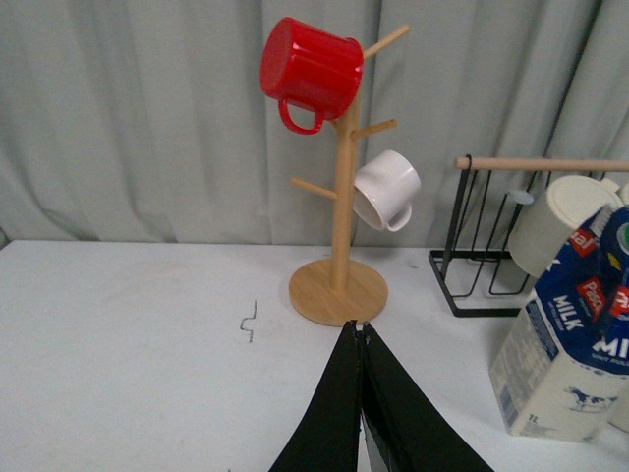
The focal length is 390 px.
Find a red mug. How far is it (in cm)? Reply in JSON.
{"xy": [311, 68], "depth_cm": 31.8}
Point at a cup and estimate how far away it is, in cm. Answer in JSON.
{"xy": [387, 182], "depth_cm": 43.0}
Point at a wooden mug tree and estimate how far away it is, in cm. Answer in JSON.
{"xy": [335, 290], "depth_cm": 49.4}
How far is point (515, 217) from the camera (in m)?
0.451
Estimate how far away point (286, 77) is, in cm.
31.7
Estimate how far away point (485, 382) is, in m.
0.396
